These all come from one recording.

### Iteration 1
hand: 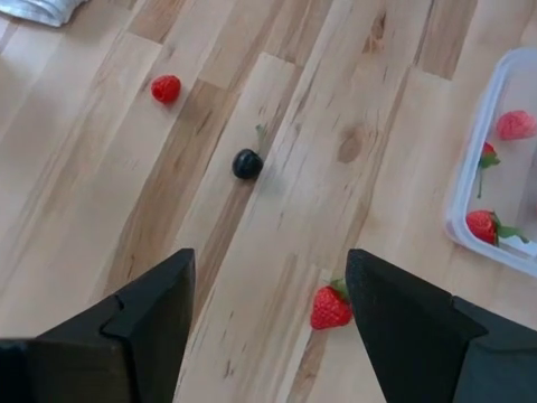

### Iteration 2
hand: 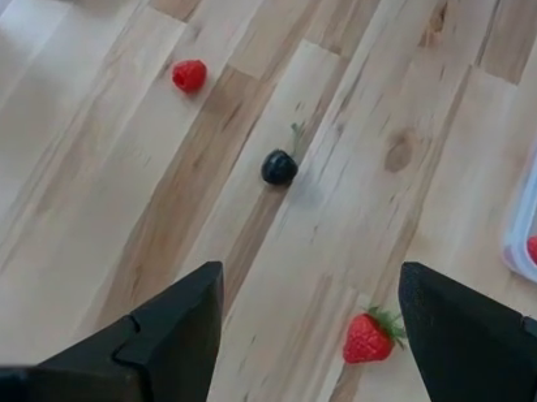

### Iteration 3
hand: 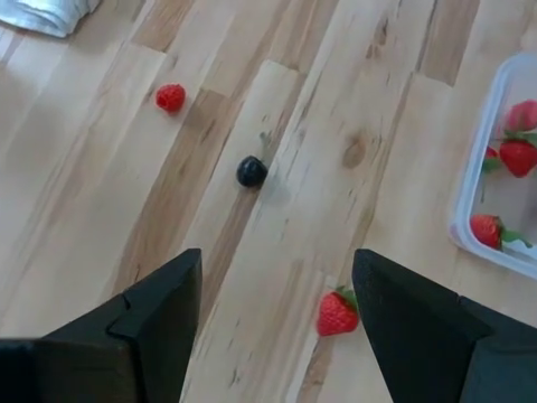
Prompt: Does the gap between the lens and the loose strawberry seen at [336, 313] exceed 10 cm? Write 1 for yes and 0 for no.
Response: 1

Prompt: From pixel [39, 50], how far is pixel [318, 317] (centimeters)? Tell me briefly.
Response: The estimated distance from pixel [318, 317] to pixel [39, 50] is 35.4 cm.

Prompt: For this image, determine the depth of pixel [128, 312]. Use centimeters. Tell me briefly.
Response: The distance between the lens and pixel [128, 312] is 6.5 cm.

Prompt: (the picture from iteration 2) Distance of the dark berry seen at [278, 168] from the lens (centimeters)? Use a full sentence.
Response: From the look of it, the dark berry seen at [278, 168] is 30.1 cm from the camera.

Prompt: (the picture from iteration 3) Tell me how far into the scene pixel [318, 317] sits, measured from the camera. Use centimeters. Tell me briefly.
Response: The z-distance from the camera to pixel [318, 317] is 29.7 cm.

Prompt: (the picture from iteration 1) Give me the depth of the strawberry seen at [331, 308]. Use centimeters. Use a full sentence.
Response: From where the picture was taken, the strawberry seen at [331, 308] is about 27.2 cm away.

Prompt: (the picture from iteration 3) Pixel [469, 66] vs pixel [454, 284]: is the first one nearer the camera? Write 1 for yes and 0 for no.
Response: 0

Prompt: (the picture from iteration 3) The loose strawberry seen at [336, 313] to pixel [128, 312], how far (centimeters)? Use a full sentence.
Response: The loose strawberry seen at [336, 313] and pixel [128, 312] are 23.0 cm apart.

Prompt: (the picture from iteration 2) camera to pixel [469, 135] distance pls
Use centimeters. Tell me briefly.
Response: The camera sees pixel [469, 135] at a depth of 33.1 cm.

